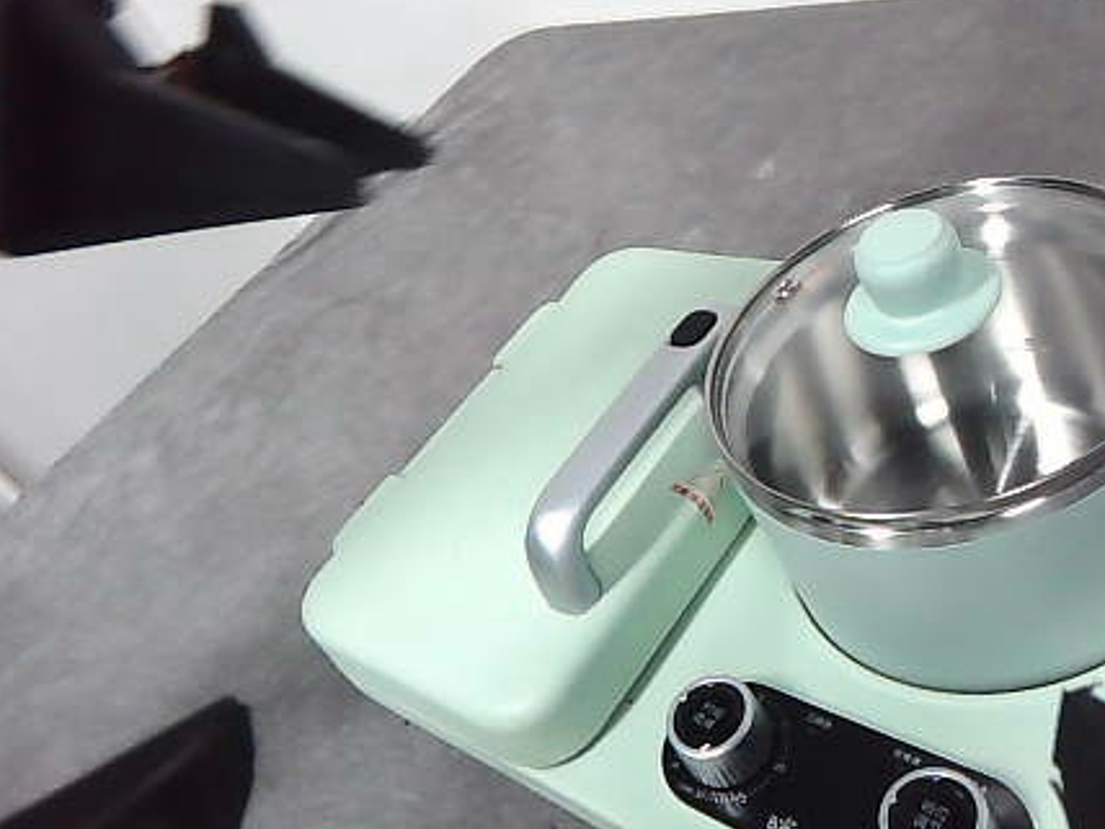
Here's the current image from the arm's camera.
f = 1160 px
how wide would u say the knob at pixel <721, 739> is
(Unit: mm)
=> 33
Give me the direct distance from the knob at pixel <721, 739> to the lid at pixel <969, 355>. (Unit: mm)
=> 151
